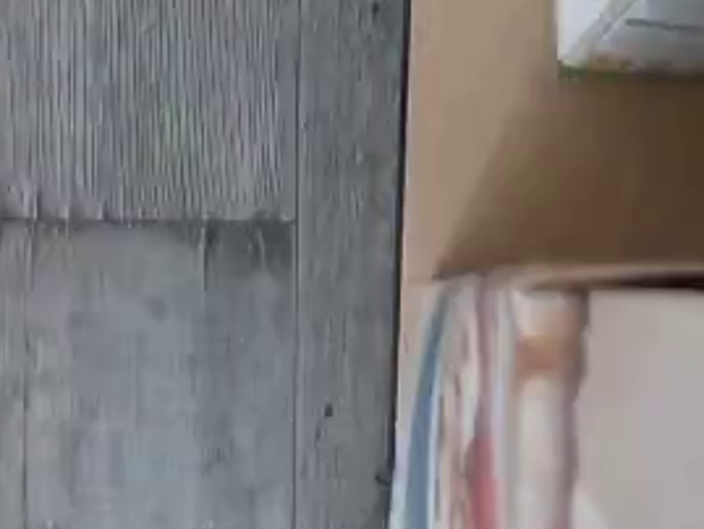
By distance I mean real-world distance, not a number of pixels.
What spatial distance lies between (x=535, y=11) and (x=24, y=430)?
16.8cm

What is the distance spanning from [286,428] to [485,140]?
0.361ft

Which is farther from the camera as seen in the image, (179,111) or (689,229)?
(179,111)

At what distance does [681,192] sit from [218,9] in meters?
0.140

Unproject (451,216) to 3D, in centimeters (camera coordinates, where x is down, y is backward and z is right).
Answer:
(-1.0, -30.9, 2.0)

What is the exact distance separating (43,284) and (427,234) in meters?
0.122

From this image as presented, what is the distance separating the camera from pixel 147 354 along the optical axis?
39.0 cm

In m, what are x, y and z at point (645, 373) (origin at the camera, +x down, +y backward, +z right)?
(0.007, -0.108, 0.020)

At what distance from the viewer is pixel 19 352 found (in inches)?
15.40

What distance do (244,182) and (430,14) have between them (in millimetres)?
94

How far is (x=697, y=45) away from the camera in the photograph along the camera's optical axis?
0.271m

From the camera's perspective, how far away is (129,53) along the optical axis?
39.3 centimetres

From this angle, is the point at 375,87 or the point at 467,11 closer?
the point at 467,11

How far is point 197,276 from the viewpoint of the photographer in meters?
0.390

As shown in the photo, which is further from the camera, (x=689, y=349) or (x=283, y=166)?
(x=283, y=166)

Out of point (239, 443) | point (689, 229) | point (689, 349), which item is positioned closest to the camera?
point (689, 349)

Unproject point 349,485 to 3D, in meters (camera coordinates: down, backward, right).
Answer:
(0.054, -0.386, -0.001)

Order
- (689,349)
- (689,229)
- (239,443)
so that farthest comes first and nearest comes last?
1. (239,443)
2. (689,229)
3. (689,349)

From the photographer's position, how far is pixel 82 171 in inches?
15.45

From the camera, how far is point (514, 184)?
0.308 metres

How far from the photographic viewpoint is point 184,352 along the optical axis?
0.389 meters

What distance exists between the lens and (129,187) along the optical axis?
392 millimetres

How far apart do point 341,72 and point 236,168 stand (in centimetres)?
3.5
